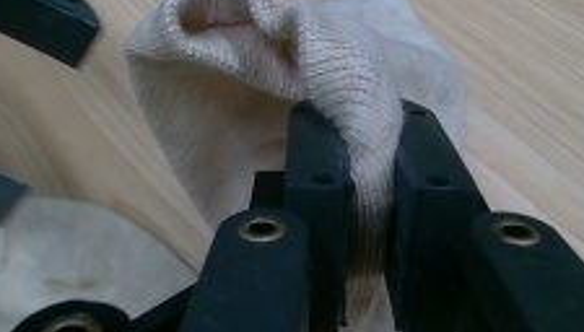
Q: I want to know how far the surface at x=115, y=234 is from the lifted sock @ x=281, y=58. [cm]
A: 9.9
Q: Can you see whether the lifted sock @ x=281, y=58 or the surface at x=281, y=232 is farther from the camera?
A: lifted sock @ x=281, y=58
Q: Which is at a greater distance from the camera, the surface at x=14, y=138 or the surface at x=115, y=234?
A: surface at x=14, y=138
